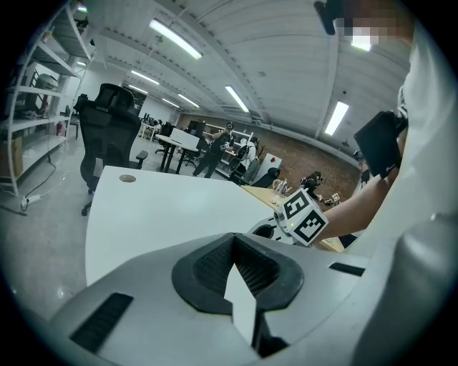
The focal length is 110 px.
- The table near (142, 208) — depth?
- 22 centimetres
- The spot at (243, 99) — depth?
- 313 centimetres
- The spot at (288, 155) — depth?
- 354 centimetres
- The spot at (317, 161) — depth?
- 306 centimetres
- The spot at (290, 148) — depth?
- 352 centimetres
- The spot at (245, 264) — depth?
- 9 centimetres
